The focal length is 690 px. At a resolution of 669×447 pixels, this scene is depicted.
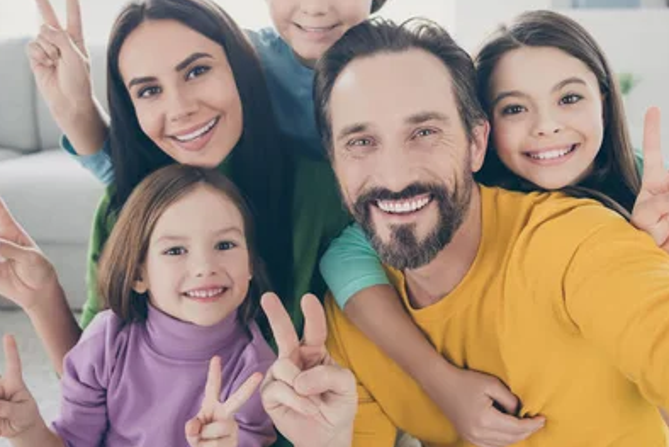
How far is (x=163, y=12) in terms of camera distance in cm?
118

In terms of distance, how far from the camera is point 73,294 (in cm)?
257

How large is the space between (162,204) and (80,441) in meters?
0.38

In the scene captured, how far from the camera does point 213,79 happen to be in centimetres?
120

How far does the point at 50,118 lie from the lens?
3.10 m

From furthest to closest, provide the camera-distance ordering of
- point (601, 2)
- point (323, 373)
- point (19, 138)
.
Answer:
point (601, 2), point (19, 138), point (323, 373)

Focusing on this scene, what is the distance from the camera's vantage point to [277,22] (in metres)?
1.40

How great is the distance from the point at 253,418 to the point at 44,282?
0.43m

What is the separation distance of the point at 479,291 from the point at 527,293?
8 centimetres

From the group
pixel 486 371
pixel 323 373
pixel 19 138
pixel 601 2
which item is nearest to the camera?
pixel 323 373

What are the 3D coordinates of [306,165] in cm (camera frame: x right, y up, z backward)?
(-6, 11, -136)

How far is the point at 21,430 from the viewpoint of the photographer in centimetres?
99

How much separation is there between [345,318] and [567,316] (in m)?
0.36

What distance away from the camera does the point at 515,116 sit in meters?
1.12

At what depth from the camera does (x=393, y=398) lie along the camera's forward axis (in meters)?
1.08

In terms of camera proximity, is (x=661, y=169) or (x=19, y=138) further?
(x=19, y=138)

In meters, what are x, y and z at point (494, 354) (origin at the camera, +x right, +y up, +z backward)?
(0.23, -0.19, -1.00)

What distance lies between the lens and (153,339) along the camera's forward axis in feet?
3.65

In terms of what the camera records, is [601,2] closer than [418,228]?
No

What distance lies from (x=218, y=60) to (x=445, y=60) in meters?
0.42

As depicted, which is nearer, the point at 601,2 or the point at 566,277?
the point at 566,277

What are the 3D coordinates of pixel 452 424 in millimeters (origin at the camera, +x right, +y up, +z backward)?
(170, -287, -1018)

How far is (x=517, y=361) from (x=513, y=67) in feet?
1.50
